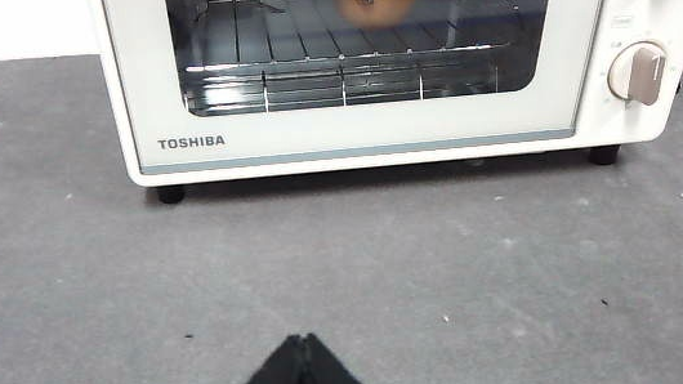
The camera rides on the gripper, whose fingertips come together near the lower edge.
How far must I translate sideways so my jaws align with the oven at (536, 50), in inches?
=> Just about 5.7 inches to the right.
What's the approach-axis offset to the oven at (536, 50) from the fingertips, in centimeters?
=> 27.8 centimeters forward.
